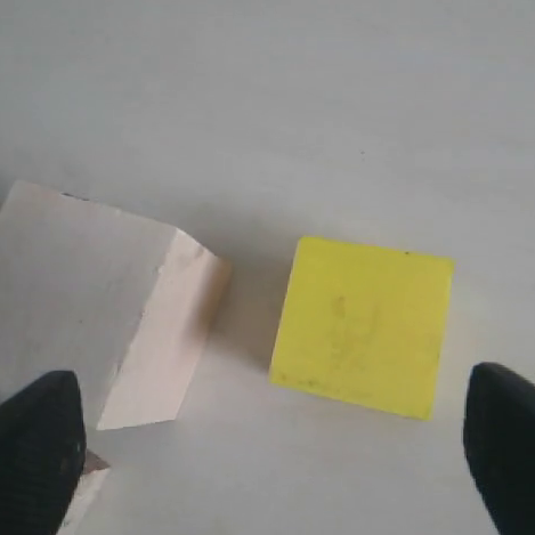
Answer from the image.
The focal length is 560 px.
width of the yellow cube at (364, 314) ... 5.9 cm
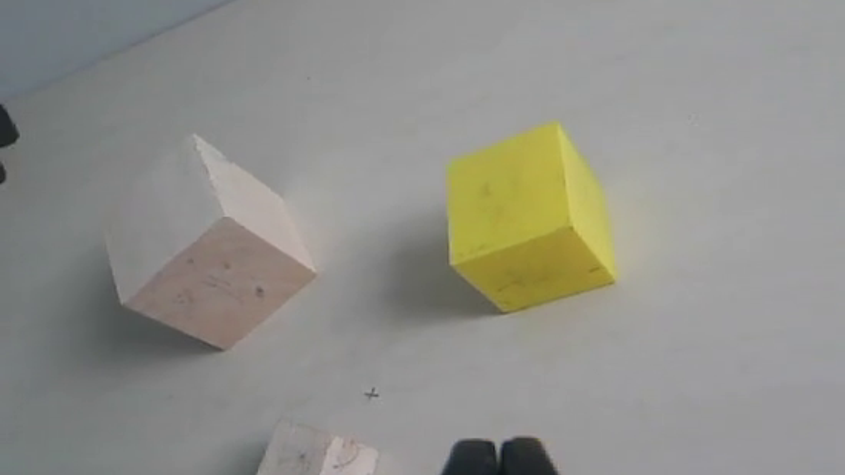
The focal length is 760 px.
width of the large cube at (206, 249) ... 10.7 cm
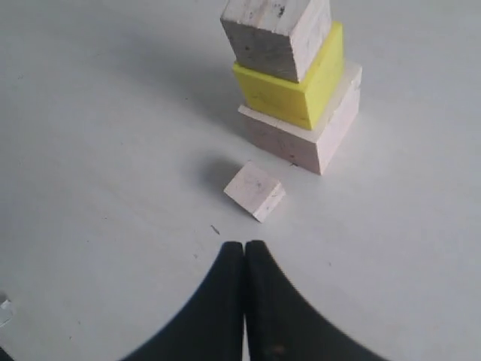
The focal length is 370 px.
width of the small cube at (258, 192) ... 5.1 cm
